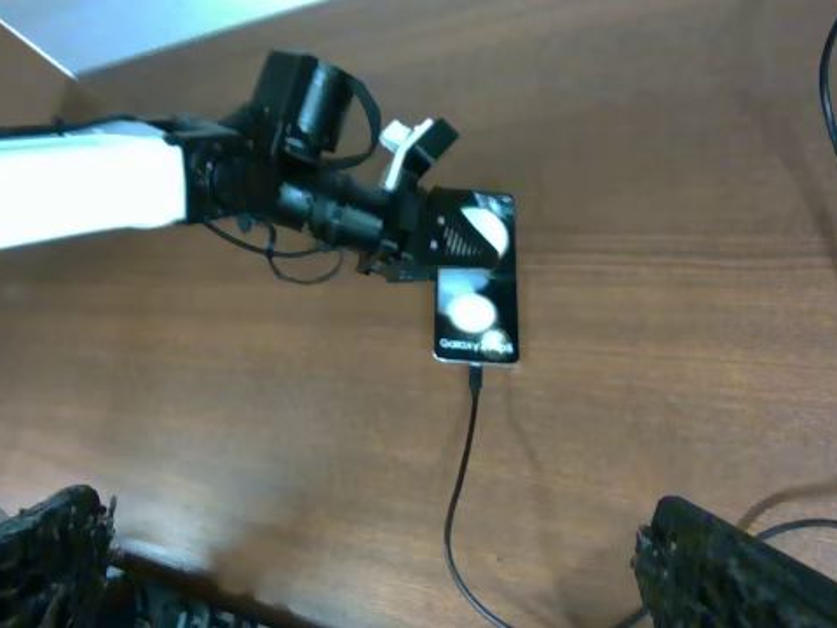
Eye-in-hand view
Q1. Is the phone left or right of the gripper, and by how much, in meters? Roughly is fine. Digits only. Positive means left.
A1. -0.08

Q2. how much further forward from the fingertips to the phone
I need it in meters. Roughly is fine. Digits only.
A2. 0.38

